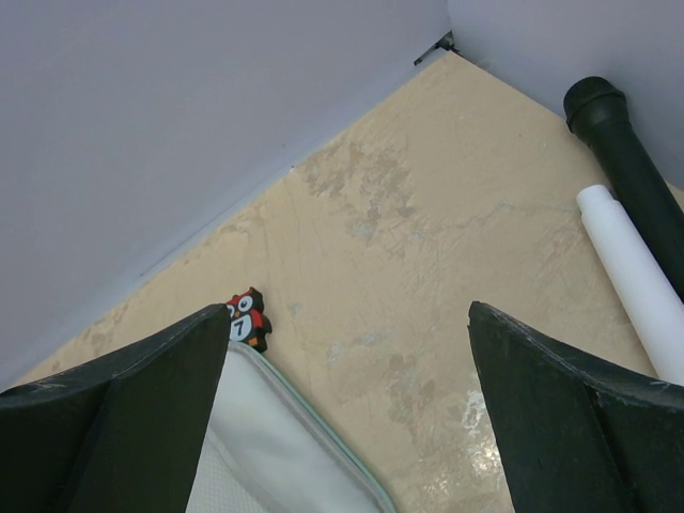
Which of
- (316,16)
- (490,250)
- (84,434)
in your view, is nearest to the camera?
(84,434)

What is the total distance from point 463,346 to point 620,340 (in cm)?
11.6

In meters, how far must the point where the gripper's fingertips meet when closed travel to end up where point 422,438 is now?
0.230

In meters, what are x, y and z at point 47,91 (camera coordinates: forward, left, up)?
(0.396, 0.289, 0.164)

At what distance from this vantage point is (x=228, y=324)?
0.153 meters

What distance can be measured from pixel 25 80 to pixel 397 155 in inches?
14.58

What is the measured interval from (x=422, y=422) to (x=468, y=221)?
0.191 meters

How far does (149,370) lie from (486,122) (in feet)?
1.467

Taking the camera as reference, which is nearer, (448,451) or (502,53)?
(448,451)

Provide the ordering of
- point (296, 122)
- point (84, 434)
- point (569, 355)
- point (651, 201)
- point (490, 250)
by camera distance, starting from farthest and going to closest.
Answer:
point (296, 122) > point (490, 250) > point (651, 201) > point (569, 355) > point (84, 434)

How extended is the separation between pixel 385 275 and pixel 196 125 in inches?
11.10

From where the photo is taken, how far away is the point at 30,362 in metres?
0.566

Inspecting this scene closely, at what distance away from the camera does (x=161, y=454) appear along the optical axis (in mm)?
98

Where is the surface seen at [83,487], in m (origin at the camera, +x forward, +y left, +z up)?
(0.070, 0.045, -0.038)

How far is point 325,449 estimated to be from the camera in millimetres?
343

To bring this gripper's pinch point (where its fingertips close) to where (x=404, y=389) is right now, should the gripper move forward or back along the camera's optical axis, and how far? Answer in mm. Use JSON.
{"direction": "forward", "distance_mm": 209}

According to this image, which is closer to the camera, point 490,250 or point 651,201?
point 651,201

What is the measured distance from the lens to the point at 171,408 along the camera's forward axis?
10.3 cm

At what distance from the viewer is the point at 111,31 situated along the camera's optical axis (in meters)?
0.389

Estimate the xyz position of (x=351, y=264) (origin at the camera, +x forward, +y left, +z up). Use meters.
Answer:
(0.438, -0.001, -0.002)

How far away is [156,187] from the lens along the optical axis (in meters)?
0.512

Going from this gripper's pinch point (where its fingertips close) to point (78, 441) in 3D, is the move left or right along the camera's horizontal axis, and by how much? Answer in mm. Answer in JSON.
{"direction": "left", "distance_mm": 43}

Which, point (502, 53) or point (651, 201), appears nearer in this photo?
point (651, 201)

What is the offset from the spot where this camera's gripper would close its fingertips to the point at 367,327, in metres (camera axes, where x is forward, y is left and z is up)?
(0.248, -0.017, -0.043)

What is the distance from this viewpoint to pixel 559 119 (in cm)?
42.2

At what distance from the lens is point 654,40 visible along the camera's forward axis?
12.50 inches

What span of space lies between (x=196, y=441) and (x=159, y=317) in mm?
434
